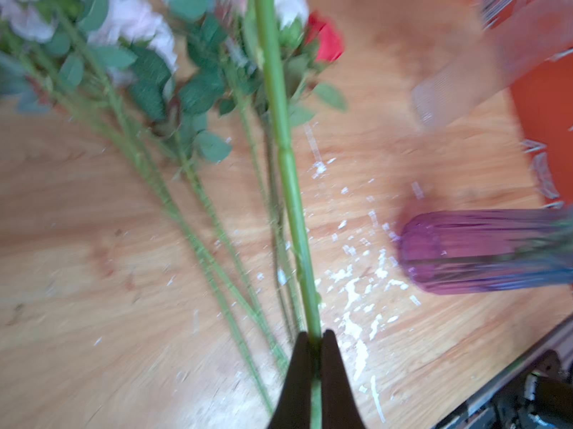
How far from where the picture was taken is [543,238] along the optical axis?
18.4 centimetres

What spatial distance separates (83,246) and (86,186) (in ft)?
0.169

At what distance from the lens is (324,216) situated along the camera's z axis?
31.1cm

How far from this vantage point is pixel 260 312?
0.880 feet

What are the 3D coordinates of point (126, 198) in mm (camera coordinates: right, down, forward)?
(-151, -15, 251)

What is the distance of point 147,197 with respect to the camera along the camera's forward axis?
256 millimetres

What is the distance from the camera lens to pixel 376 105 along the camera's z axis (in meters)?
0.371

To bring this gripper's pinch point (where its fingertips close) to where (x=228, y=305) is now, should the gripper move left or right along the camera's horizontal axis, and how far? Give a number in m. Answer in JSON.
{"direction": "left", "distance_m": 0.068}

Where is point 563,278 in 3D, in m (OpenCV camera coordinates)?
(0.232, 0.051, 0.177)

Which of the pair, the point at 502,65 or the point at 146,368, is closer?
the point at 146,368

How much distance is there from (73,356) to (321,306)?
0.226m

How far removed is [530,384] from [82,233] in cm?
63.6

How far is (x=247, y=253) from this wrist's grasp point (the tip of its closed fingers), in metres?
0.187

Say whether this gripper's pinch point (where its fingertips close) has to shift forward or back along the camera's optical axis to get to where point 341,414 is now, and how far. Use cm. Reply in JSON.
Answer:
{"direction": "back", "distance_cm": 3.6}

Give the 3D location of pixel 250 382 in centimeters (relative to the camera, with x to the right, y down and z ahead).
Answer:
(-3.4, 15.9, 25.5)

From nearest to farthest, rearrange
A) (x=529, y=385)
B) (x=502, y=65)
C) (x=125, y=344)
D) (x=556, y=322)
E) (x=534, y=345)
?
1. (x=125, y=344)
2. (x=502, y=65)
3. (x=529, y=385)
4. (x=534, y=345)
5. (x=556, y=322)

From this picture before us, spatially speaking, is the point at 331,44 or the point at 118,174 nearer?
the point at 118,174

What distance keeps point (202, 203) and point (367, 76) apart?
31.8 cm

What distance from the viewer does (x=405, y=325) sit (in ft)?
1.047

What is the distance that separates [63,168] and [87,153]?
0.022 meters

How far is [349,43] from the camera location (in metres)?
0.375

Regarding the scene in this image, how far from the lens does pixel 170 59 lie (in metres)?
0.256

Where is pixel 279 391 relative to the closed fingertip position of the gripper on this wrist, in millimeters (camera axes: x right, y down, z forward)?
(-17, 126, 165)

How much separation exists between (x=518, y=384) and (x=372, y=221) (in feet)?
1.158

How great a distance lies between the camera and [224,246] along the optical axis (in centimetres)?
27.0

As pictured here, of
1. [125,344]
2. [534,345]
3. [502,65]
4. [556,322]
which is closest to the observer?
[125,344]

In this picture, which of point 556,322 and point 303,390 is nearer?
point 303,390
